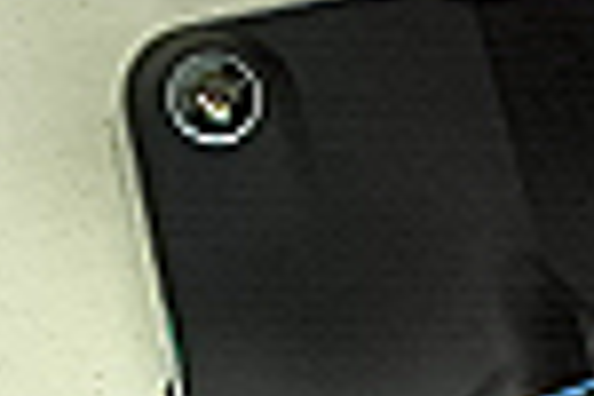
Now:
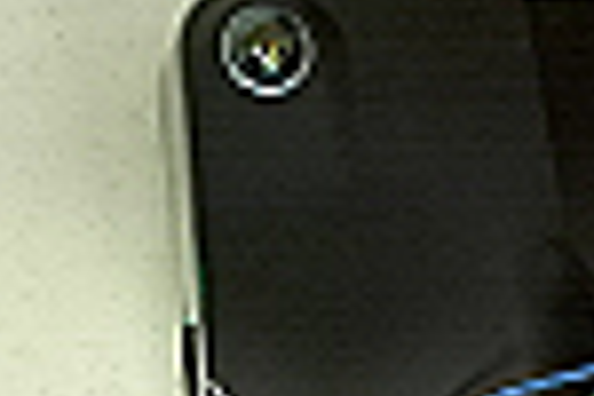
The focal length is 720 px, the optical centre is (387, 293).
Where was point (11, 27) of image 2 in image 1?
out of view
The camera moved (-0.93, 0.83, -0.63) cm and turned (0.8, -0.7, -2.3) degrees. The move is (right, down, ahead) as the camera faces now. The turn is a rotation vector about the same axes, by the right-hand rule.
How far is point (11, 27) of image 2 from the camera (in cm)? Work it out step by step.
Match in image 1: out of view, so can't triangulate
Depth by eye ≈ 70.5 cm
